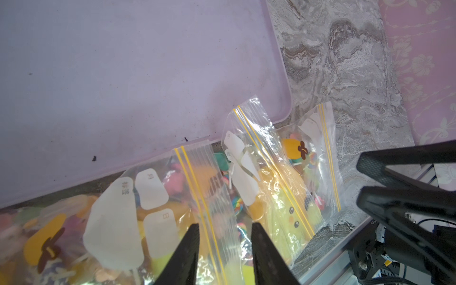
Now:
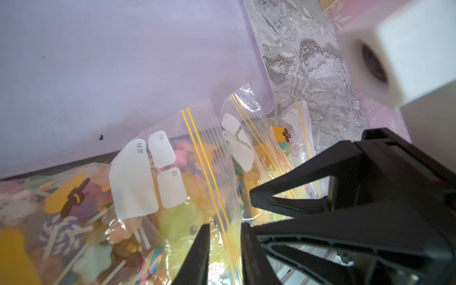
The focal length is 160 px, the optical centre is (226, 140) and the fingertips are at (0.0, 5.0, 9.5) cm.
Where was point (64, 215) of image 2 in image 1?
[40, 269]
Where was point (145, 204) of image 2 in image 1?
[129, 258]
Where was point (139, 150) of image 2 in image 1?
[124, 191]
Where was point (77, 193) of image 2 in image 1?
[49, 247]
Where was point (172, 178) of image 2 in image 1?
[162, 221]
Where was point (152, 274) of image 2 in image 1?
out of view
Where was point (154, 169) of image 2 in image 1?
[141, 211]
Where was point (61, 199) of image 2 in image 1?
[37, 250]
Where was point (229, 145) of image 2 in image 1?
[232, 165]
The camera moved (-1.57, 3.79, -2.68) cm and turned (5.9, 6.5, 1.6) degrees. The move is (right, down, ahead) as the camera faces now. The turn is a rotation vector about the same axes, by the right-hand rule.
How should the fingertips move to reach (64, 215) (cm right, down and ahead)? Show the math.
In image 1: (40, 269)
Lens distortion: small
Corrected for the turn = (40, 269) rotated by (-5.9, -6.5, -1.6) degrees = (-30, 333)
Shift in y = 333 - 215 = 118 px
Pixels from centre = 333 - 140 = 193 px
Depth = (focal length * move down - pixels from centre * move ahead) / shift = (160 * 3.79 - 193 * (-2.68)) / 118 = (606.4 - (-517.24)) / 118 = 1123.64 / 118 = 9.5 cm
Right of the camera ~ -9.6 cm
Down from the camera ~ 4.2 cm
From the fingertips = (right, down, depth) - fingertips = (-9.6, 4.2, 9.5) - (0.0, 5.0, 9.5) = (-9.6, -0.8, 0.0) cm
Would closing now pinch that exact spot? no
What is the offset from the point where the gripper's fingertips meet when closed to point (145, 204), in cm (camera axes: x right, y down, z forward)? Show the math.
In image 1: (129, 258)
Lens distortion: small
Corrected for the turn = (129, 258) rotated by (-5.9, -6.5, -1.6) degrees = (95, 301)
Shift in y = 301 - 204 = 97 px
Pixels from centre = 301 - 140 = 161 px
Depth = (focal length * move down - pixels from centre * move ahead) / shift = (160 * 3.79 - 161 * (-2.68)) / 97 = (606.4 - (-431.48)) / 97 = 1037.88 / 97 = 10.7 cm
Right of the camera ~ -5.4 cm
Down from the camera ~ 4.1 cm
From the fingertips = (right, down, depth) - fingertips = (-5.4, 4.1, 10.7) - (0.0, 5.0, 9.5) = (-5.4, -0.9, 1.2) cm
Would closing now pinch that exact spot? no
